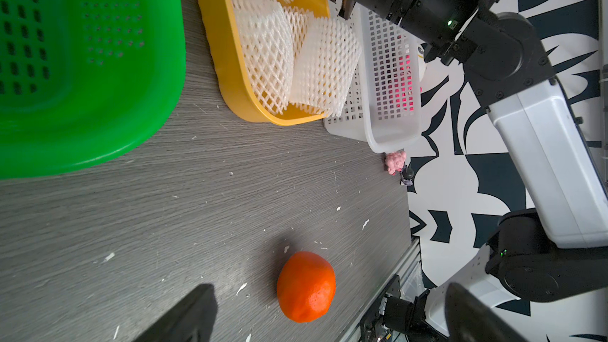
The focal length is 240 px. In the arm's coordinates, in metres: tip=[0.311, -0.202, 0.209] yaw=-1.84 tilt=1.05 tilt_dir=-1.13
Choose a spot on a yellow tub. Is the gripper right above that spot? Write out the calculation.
Yellow tub: at (215, 2)
Where the gripper would land: (151, 244)
Offset right in the image ≈ 0.017 m
Offset up in the image ≈ 0.203 m
Image right, in the arm's axes = (cos(yaw), sin(yaw)) = (cos(-1.84), sin(-1.84)) = (-0.266, -0.964)
Image up, in the arm's axes = (-sin(yaw), cos(yaw)) = (0.964, -0.266)
Move = offset right × image right + offset up × image up = 0.017 × (-0.266, -0.964) + 0.203 × (0.964, -0.266) = (0.191, -0.070) m
New position = tip + move = (0.311, -0.202) + (0.191, -0.070) = (0.502, -0.272) m
Distance to move = √(0.191² + (-0.070)²) = 0.203 m
Lined up (within 0.02 m)? 0.203 ≥ 0.02, so no
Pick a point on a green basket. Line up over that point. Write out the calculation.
Green basket: at (82, 37)
Where the gripper would land: (151, 244)
Offset right in the image ≈ -0.059 m
Offset up in the image ≈ 0.143 m
Image right, in the arm's axes = (cos(yaw), sin(yaw)) = (cos(-1.84), sin(-1.84)) = (-0.266, -0.964)
Image up, in the arm's axes = (-sin(yaw), cos(yaw)) = (0.964, -0.266)
Move = offset right × image right + offset up × image up = -0.059 × (-0.266, -0.964) + 0.143 × (0.964, -0.266) = (0.154, 0.019) m
New position = tip + move = (0.311, -0.202) + (0.154, 0.019) = (0.465, -0.183) m
Distance to move = √(0.154² + 0.019²) = 0.155 m
Lined up to begin with (within 0.02 m)? 0.155 ≥ 0.02, so no
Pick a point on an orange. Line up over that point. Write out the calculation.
Orange: at (307, 283)
Where the gripper would land: (151, 244)
Offset right in the image ≈ 0.143 m
Offset up in the image ≈ -0.056 m
Image right, in the arm's axes = (cos(yaw), sin(yaw)) = (cos(-1.84), sin(-1.84)) = (-0.266, -0.964)
Image up, in the arm's axes = (-sin(yaw), cos(yaw)) = (0.964, -0.266)
Move = offset right × image right + offset up × image up = 0.143 × (-0.266, -0.964) + (-0.056) × (0.964, -0.266) = (-0.092, -0.123) m
New position = tip + move = (0.311, -0.202) + (-0.092, -0.123) = (0.219, -0.325) m
Distance to move = √((-0.092)² + (-0.123)²) = 0.154 m
Lined up to begin with (within 0.02 m)? 0.154 ≥ 0.02, so no
